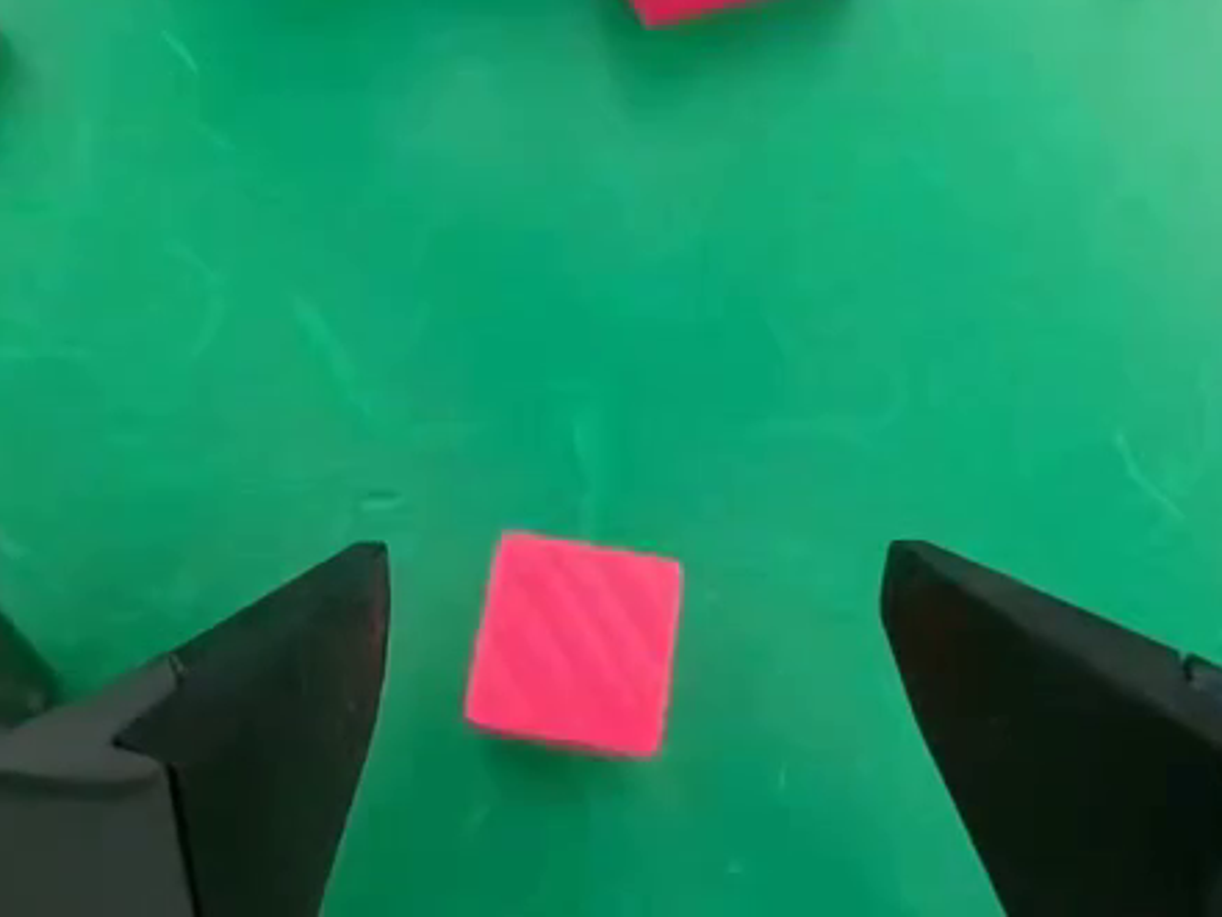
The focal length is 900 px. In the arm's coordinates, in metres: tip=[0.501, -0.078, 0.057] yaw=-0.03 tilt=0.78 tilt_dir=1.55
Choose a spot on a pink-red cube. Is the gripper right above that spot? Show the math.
Pink-red cube: at (580, 644)
Spot straight below the gripper: (629, 613)
Gap right in the picture ~ -0.007 m
Gap up in the picture ~ -0.004 m
Picture right, in the arm's axes = (cos(yaw), sin(yaw)) = (cos(-0.03), sin(-0.03)) = (1.000, -0.030)
Picture up, in the arm's axes = (-sin(yaw), cos(yaw)) = (0.030, 1.000)
Move = gap right * picture right + gap up * picture up = -0.007 * (1.000, -0.030) + (-0.004) * (0.030, 1.000) = (-0.007, -0.004) m
Goal = tip + move = (0.501, -0.078) + (-0.007, -0.004) = (0.494, -0.082) m
Length of the move = sqrt((-0.007)**2 + (-0.004)**2) = 0.008 m
Lined up (within 0.02 m)? 0.008 < 0.02, so yes
